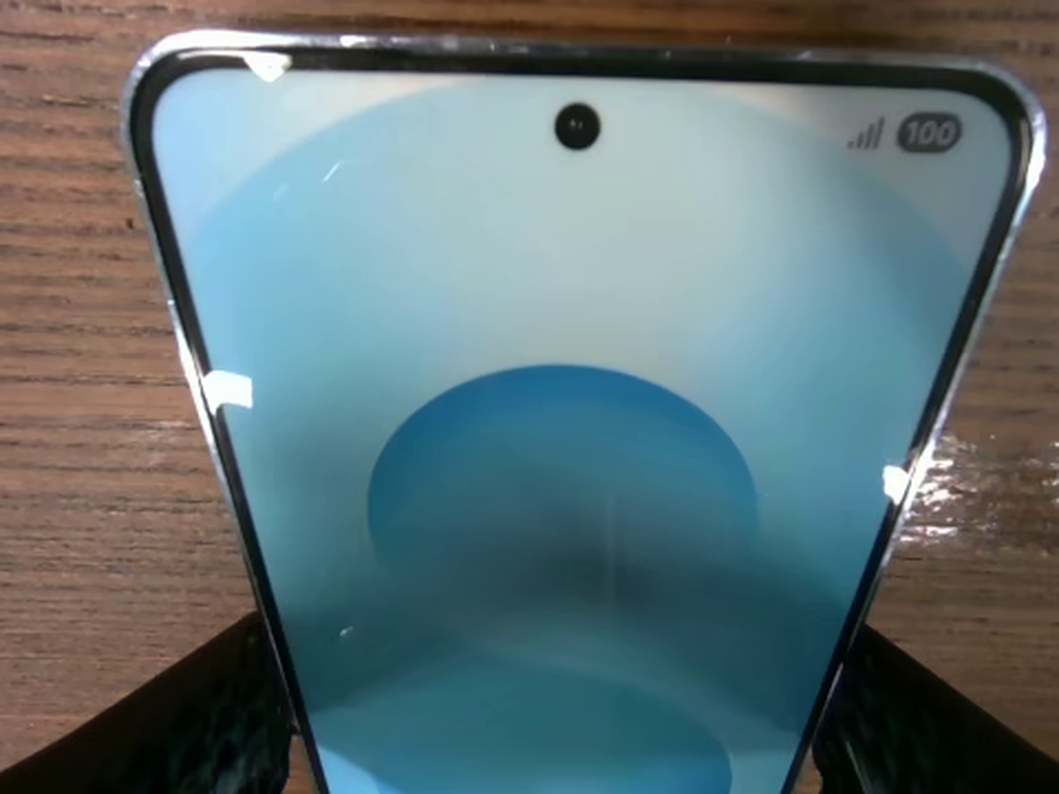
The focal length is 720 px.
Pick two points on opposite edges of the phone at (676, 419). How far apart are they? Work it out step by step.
Physical span ~ 6.9 cm
Opposite edges: (198, 412), (937, 424)
Span in the image = sqrt((937 - 198)**2 + (424 - 412)**2) = 739 px
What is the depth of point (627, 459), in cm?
6.8
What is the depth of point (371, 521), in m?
0.073
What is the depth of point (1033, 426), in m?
0.080
